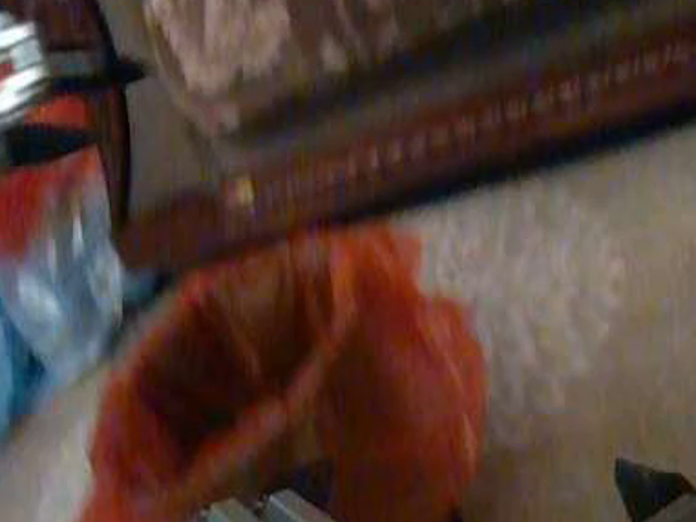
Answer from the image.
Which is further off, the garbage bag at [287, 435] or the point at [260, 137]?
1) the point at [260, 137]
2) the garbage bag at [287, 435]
1
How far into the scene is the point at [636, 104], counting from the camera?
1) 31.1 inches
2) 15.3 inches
1
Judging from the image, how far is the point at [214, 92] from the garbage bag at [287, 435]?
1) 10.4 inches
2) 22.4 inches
2
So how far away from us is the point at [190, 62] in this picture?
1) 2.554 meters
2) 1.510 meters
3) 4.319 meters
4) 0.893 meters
4
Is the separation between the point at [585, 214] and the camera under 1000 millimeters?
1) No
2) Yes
2
